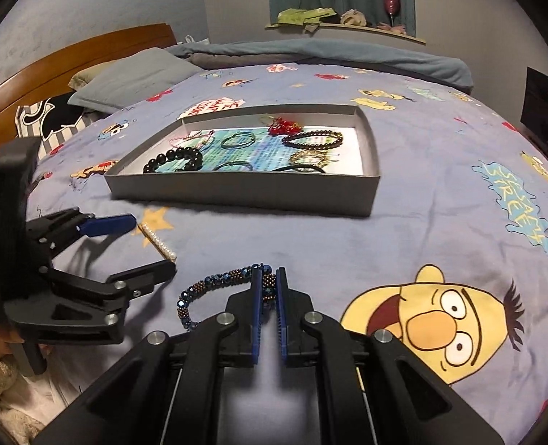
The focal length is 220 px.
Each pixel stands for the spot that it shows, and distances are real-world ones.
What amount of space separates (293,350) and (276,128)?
28.6 centimetres

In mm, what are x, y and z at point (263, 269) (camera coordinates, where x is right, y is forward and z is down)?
(-6, 132, 28)

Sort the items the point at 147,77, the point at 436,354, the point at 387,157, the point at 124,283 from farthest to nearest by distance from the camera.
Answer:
the point at 147,77 > the point at 387,157 > the point at 124,283 > the point at 436,354

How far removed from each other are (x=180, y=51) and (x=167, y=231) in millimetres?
1502

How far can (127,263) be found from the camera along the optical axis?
166 mm

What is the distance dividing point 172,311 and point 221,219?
8.2cm

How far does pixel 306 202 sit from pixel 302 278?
5.7cm

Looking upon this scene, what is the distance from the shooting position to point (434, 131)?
0.278 m

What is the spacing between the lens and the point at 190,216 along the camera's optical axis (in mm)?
187

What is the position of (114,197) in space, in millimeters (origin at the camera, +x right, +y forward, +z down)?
(-199, 226, -31)

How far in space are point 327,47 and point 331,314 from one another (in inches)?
49.52

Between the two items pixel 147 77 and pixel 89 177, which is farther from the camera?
pixel 147 77

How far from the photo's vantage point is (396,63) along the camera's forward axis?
77.5cm

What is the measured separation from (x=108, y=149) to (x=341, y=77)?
2.501 feet

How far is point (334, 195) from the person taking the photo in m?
0.150

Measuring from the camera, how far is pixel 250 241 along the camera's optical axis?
15.7 cm

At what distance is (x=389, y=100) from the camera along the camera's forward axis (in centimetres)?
41.4

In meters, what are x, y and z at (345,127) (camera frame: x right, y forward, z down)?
(0.101, 0.281, -0.132)

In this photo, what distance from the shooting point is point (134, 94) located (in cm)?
65.7

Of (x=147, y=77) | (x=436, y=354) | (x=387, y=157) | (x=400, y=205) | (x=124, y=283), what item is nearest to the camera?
(x=436, y=354)

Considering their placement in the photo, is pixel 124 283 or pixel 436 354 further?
pixel 124 283

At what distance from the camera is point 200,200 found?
0.626 feet

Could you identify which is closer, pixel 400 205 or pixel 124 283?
pixel 124 283
